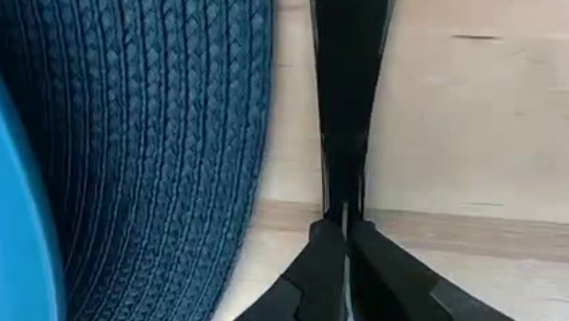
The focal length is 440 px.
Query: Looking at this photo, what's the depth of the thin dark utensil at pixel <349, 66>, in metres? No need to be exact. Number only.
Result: 0.09
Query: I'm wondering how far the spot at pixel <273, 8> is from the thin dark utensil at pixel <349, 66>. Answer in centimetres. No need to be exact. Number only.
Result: 2
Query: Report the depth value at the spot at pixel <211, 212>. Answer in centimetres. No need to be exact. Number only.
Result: 11
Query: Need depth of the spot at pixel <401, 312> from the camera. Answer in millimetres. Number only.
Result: 64
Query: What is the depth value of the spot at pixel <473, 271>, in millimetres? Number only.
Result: 110
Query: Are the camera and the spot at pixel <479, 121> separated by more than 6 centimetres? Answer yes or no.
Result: Yes.
